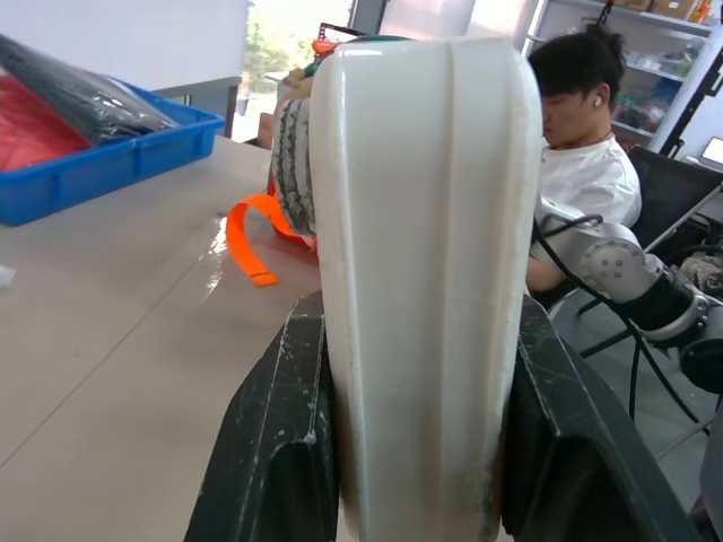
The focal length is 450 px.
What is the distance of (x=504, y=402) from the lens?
0.062 metres

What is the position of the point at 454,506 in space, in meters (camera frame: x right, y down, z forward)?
(0.014, 0.035, 0.066)

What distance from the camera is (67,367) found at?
0.314 m

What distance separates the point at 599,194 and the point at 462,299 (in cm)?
95.9

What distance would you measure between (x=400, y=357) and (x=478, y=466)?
0.021 meters

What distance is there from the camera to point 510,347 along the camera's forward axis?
2.35 inches

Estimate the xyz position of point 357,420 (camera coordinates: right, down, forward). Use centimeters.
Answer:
(-0.1, 2.1, 6.3)

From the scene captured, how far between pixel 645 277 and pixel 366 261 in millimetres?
408

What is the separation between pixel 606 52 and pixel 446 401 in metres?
1.038

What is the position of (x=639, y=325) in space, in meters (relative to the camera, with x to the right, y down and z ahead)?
(0.252, 0.049, 0.403)

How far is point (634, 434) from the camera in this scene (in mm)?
56

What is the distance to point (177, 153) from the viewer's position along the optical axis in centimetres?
64.1

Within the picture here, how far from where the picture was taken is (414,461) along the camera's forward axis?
0.065m

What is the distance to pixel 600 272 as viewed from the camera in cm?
39.6

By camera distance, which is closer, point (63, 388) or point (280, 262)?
point (63, 388)

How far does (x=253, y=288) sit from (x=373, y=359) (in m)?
0.404

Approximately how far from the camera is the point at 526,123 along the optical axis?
0.189ft

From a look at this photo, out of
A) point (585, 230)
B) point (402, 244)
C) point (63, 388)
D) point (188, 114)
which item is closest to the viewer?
point (402, 244)

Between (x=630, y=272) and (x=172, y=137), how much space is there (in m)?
0.574

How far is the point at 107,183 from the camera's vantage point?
534mm

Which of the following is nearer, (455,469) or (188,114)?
(455,469)

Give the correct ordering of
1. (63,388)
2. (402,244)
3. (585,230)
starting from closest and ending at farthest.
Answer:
(402,244), (63,388), (585,230)

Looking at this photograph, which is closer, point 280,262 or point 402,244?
point 402,244
